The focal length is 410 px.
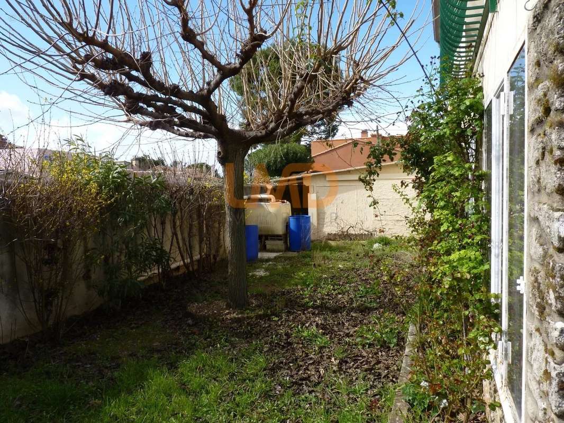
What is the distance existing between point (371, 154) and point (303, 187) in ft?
28.6

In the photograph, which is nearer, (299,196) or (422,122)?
(422,122)

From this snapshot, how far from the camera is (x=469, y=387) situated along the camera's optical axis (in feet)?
8.81

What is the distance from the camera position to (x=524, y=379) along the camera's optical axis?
1.83m

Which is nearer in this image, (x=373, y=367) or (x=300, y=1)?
(x=373, y=367)

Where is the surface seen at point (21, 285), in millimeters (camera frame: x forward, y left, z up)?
(4727, 2980, -844)

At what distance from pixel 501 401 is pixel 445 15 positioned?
4.03 metres

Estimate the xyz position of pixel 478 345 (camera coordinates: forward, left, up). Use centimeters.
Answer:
(274, -130, -89)

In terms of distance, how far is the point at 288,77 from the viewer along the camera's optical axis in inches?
218

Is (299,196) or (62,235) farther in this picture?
(299,196)

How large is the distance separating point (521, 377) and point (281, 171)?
60.4 feet

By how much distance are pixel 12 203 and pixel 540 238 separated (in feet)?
15.3

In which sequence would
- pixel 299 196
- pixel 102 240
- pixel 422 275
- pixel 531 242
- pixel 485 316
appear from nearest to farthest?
1. pixel 531 242
2. pixel 485 316
3. pixel 422 275
4. pixel 102 240
5. pixel 299 196

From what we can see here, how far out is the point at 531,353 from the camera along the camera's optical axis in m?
1.69

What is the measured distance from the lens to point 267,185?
573 inches

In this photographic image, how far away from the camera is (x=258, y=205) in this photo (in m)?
11.6

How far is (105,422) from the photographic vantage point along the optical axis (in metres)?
3.11

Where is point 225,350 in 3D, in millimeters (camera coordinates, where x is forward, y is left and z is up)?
(4480, 611, -1511)

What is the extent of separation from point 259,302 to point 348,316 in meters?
1.43

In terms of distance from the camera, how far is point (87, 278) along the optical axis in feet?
18.4

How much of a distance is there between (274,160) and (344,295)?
13310 mm

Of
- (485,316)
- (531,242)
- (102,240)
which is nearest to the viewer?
(531,242)

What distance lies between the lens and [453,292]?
10.9ft
